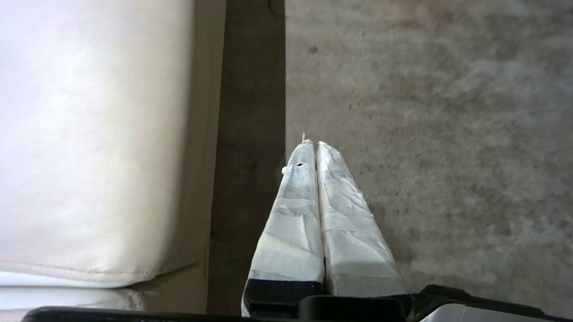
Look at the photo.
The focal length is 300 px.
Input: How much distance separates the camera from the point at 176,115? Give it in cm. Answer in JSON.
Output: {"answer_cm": 24.7}
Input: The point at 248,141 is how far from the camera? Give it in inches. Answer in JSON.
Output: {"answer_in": 26.9}
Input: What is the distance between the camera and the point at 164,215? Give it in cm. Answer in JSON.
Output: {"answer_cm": 22.8}
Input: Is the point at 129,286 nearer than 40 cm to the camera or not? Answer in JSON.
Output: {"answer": true}
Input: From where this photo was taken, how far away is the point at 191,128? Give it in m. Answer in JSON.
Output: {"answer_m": 0.263}
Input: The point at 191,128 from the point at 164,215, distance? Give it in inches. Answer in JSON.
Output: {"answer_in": 3.1}
